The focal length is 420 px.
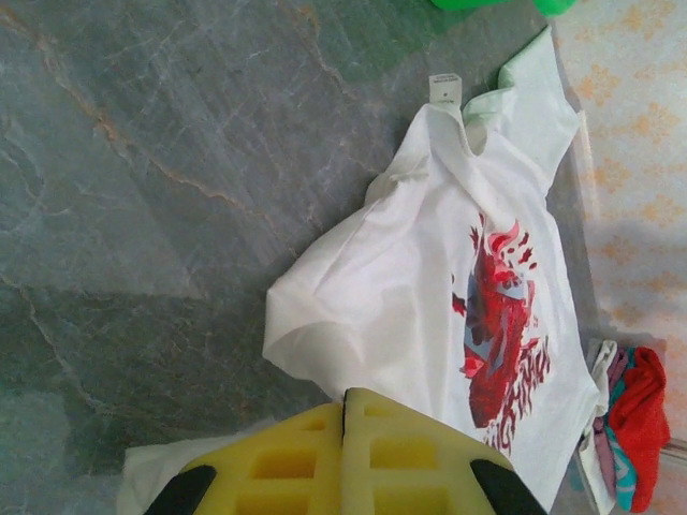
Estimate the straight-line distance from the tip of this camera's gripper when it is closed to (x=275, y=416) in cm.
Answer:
17.2

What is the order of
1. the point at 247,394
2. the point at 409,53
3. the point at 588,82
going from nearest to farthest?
the point at 247,394
the point at 409,53
the point at 588,82

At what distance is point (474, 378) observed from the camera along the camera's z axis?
41.1cm

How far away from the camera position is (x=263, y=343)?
243 mm

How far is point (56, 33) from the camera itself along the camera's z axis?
168 mm

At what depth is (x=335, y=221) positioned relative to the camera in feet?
0.924

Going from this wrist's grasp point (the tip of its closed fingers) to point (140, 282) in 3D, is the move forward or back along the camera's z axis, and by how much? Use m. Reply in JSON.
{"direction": "forward", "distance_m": 0.100}

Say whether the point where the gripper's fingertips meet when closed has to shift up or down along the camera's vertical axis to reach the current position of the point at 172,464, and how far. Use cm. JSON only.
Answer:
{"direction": "down", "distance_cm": 5.9}

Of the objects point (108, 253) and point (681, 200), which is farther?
point (681, 200)

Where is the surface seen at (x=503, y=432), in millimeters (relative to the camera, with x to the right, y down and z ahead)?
(185, 195, 468)

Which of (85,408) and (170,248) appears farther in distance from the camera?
(170,248)

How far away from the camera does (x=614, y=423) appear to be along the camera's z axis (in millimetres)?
693

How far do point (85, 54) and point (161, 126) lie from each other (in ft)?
0.130

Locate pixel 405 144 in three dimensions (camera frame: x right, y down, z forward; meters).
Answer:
(0.051, -0.086, 0.319)

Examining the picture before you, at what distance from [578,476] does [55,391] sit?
0.793 metres

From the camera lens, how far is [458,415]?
1.241 feet

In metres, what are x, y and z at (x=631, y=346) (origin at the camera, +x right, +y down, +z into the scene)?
(0.563, 0.168, 0.802)

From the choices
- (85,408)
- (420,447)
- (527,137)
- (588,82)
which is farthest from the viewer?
(588,82)

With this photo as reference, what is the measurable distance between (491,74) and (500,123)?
5.8 cm

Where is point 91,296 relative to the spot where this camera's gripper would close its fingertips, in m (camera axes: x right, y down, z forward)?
(-0.107, -0.018, 0.086)

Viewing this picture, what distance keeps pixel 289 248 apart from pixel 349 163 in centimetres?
7.8

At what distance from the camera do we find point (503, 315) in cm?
44.7

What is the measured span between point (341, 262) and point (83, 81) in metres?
0.155

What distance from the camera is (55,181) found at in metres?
0.169

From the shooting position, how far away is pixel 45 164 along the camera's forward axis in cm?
16.6

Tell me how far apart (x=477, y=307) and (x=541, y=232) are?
0.158m
